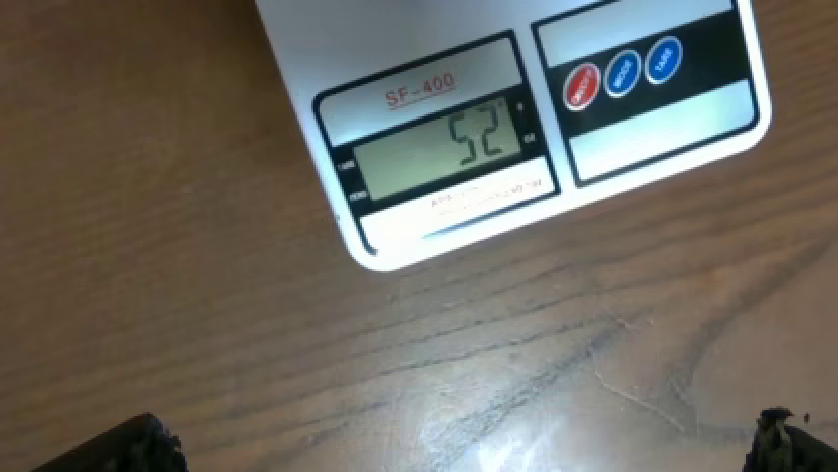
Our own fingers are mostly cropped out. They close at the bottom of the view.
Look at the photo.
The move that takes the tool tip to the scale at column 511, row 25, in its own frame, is 0.5 inches right, 1.6 inches up and 5.6 inches forward.
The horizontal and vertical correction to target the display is 0.0 inches right and 0.3 inches up.
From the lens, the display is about 8.3 inches away.
